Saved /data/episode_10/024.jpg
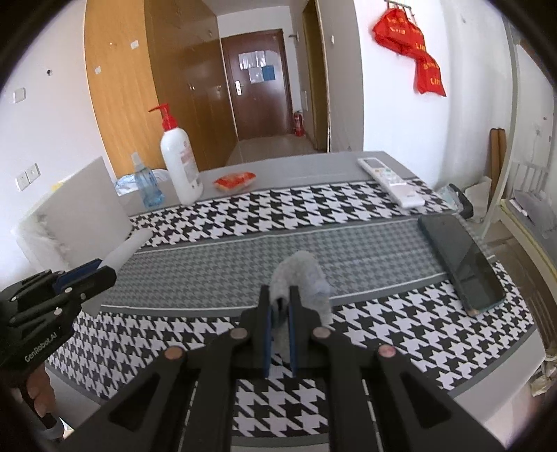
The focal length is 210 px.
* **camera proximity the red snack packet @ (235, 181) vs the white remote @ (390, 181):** white remote
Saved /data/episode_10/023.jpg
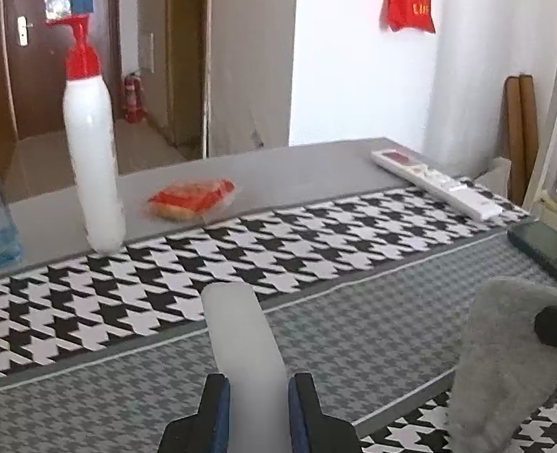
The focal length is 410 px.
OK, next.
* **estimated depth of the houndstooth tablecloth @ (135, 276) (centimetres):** 30.5
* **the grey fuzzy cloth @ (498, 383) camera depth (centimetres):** 17.8
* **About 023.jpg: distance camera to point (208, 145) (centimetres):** 221.6
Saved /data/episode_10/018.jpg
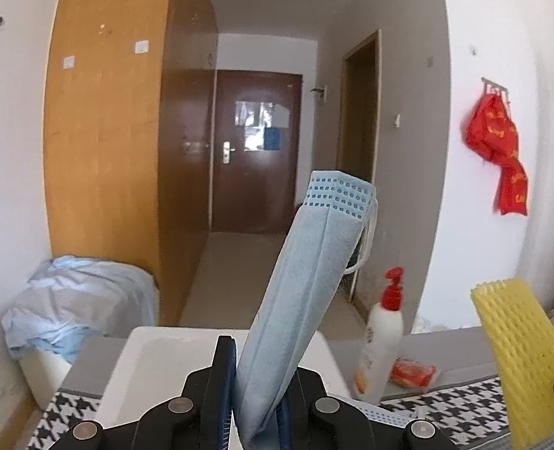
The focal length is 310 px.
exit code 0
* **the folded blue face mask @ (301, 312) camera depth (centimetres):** 8.3
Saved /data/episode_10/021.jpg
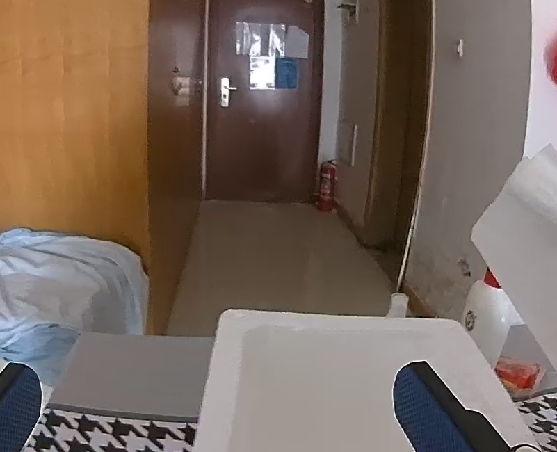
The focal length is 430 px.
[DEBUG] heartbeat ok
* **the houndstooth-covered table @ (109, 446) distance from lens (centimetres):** 34.2
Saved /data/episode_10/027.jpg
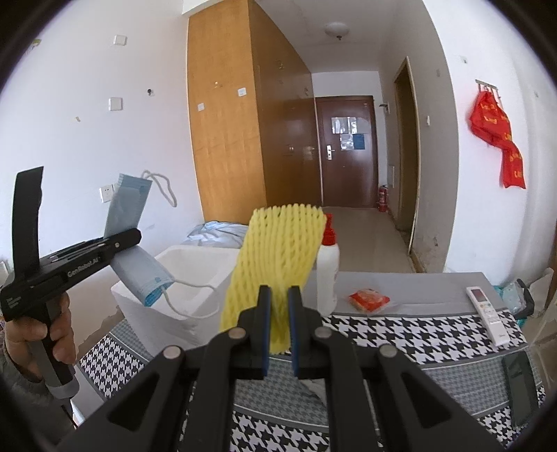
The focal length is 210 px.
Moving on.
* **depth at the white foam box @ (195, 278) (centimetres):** 38.0
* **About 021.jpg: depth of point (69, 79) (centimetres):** 119.1
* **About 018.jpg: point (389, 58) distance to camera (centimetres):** 175.8
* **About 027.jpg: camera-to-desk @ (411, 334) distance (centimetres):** 30.8
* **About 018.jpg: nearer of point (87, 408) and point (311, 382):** point (311, 382)
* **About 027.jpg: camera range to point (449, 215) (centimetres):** 104.6
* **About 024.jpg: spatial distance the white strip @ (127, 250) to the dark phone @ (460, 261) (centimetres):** 36.0
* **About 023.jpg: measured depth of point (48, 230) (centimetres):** 35.9
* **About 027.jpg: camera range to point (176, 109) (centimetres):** 124.8
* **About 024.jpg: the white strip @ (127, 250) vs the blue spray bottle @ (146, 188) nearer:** white strip
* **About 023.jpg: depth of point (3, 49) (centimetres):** 269.2
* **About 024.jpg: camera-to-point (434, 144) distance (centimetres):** 113.2
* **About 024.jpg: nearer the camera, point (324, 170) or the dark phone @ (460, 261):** dark phone @ (460, 261)
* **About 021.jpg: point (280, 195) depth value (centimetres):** 399.5
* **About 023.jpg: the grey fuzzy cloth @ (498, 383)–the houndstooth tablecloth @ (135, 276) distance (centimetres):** 26.2
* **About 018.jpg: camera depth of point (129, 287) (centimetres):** 115.9
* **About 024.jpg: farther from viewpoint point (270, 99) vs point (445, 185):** point (270, 99)
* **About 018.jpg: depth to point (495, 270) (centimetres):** 145.3
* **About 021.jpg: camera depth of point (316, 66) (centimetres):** 366.8
